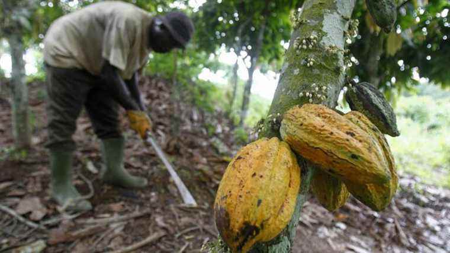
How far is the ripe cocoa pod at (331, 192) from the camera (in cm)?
75.4
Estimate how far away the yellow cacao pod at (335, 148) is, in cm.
61.6
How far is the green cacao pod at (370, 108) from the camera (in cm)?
76.3
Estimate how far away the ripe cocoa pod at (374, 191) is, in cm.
66.9
